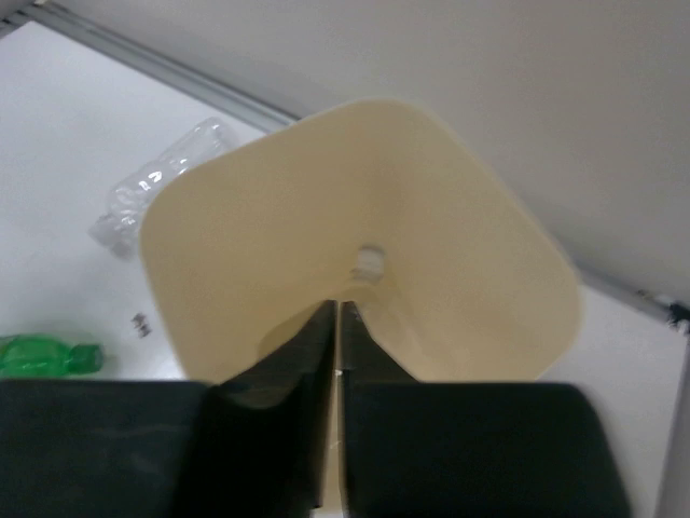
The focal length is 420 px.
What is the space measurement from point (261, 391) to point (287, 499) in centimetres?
1.7

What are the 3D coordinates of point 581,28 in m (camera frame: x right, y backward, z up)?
(0.183, -0.338, 0.184)

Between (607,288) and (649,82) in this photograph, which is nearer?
(649,82)

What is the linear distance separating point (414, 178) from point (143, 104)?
526mm

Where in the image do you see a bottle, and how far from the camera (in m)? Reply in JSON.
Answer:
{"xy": [368, 262], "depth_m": 0.421}

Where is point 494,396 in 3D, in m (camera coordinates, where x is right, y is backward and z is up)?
(0.011, -0.033, -0.011)

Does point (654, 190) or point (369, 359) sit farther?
point (654, 190)

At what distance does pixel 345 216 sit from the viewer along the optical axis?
0.35 metres

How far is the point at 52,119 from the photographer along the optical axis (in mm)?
618

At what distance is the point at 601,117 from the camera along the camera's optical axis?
0.39 m

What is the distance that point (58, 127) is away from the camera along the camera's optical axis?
0.61m

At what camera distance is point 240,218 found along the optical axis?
293 millimetres

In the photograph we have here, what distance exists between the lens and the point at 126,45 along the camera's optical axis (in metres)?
0.70

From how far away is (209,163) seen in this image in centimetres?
25.2

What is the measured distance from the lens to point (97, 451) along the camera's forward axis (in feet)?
0.10

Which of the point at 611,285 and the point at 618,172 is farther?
the point at 611,285

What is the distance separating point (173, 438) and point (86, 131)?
0.72 m

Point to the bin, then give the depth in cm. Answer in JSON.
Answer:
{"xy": [237, 248], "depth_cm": 31.0}

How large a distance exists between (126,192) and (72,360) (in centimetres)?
20.5
